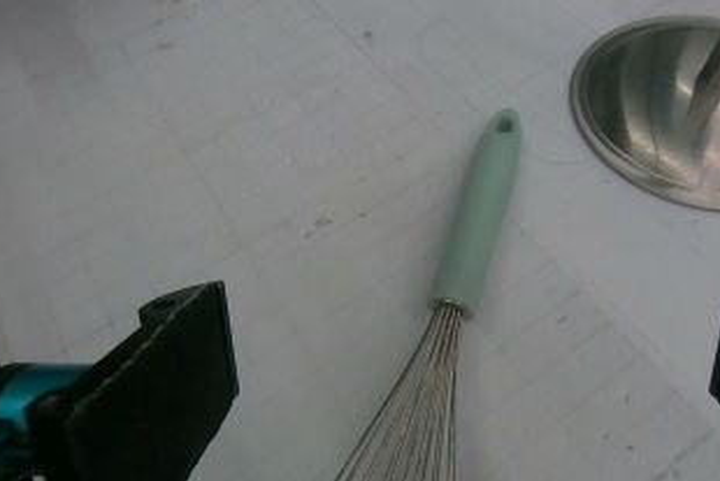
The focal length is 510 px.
<question>Any idea how wide the handle at [491, 170] is? Report lengths in cm. Number only.</question>
<answer>2.1</answer>
